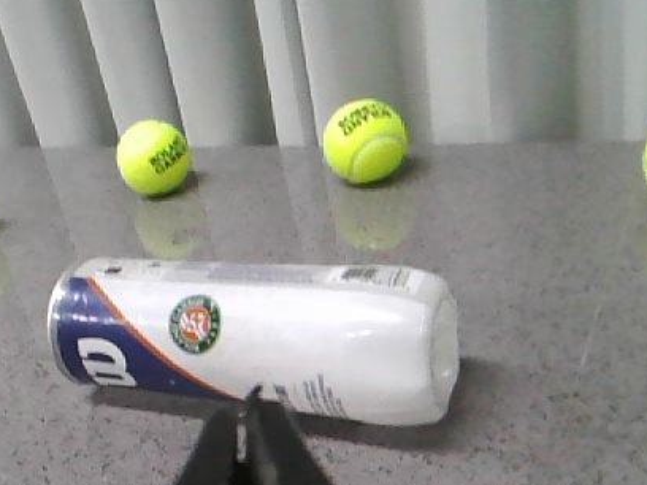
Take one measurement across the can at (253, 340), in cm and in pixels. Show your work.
Actual size ≈ 21.2 cm
Edges: (49, 335), (458, 346)
Apparent size = sqrt((458 - 49)^2 + (346 - 335)^2) = 409 px
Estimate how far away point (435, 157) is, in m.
0.68
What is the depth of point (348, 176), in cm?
64.0
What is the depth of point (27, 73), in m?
0.93
